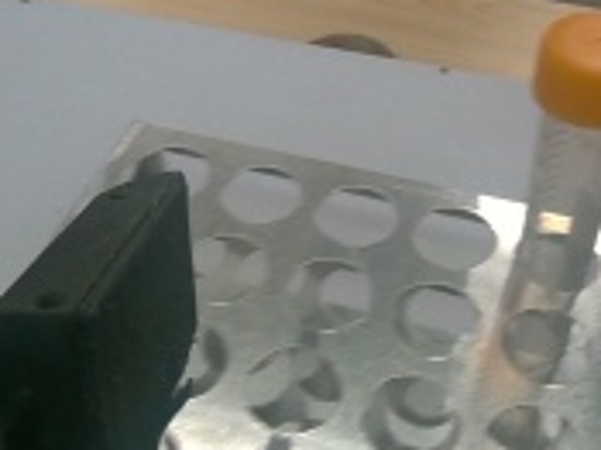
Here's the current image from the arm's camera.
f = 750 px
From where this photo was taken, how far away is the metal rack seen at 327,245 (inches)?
The depth is 6.5 in.

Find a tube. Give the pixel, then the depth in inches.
575,163, 5.3 in

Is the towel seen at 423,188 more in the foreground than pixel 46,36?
I can't tell, because I don't see any towel.

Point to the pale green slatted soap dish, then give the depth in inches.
I don't see any pale green slatted soap dish in this image.

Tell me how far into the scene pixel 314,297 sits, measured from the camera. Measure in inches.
Estimated at 6.2 in.

